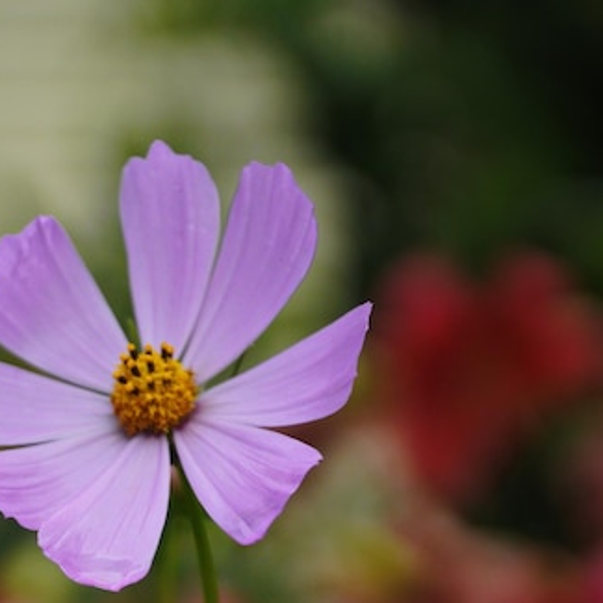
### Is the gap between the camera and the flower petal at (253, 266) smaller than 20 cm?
No

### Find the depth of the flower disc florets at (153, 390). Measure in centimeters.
34.2 cm

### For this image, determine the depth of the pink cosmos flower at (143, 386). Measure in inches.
13.3 in

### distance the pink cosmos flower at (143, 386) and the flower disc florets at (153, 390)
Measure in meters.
0.003 m

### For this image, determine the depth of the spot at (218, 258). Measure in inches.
13.5 in

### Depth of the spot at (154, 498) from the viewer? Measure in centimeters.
31.4 cm

